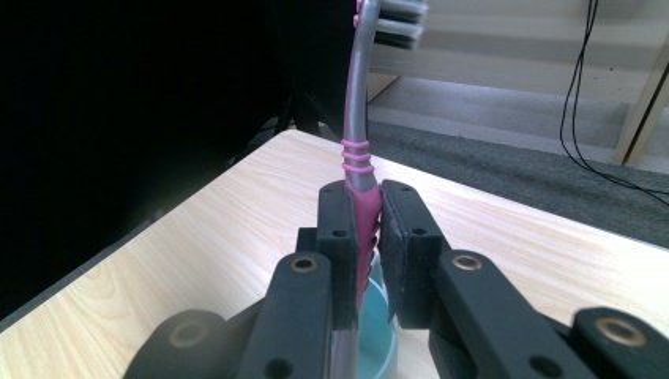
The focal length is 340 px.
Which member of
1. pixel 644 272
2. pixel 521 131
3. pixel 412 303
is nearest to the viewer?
pixel 412 303

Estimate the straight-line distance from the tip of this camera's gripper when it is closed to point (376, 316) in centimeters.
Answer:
15.2

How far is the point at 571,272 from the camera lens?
0.987 ft

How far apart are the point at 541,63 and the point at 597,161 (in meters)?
0.425

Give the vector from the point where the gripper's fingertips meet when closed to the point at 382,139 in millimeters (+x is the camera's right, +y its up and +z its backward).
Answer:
(224, 242, -1535)

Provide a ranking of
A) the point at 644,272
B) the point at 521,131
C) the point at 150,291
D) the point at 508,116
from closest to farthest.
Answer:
1. the point at 644,272
2. the point at 150,291
3. the point at 521,131
4. the point at 508,116

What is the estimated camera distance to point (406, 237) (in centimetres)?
7.6

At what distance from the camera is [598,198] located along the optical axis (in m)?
1.147

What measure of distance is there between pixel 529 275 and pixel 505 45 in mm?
1152

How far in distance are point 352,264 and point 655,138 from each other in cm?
166.1

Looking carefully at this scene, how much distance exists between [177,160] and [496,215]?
33.79 inches

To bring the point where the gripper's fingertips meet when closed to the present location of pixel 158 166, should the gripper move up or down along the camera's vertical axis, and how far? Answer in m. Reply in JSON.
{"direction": "up", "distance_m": 0.066}

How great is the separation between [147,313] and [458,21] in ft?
4.364

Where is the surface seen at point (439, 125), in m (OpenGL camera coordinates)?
(0.498, 0.300, -1.620)

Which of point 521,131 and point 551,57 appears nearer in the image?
point 551,57

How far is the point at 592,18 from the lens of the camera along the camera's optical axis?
0.983 m

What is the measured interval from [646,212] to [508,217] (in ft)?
3.521

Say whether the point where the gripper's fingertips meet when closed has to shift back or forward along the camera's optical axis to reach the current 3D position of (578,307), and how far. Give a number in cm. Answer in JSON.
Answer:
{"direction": "forward", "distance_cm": 16.6}

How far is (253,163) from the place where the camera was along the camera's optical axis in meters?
0.536

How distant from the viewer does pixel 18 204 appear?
0.682 m

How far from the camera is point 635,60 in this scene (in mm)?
1033

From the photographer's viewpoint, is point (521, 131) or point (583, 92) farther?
point (521, 131)

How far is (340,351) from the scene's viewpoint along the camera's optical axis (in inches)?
3.72

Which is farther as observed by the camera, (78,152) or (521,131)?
(521,131)

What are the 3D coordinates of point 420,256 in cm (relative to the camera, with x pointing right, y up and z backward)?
(1.9, -1.5, -7.6)

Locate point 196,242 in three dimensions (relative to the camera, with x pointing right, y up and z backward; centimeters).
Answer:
(-17.1, -6.7, -42.7)

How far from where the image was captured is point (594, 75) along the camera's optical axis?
3.641 ft
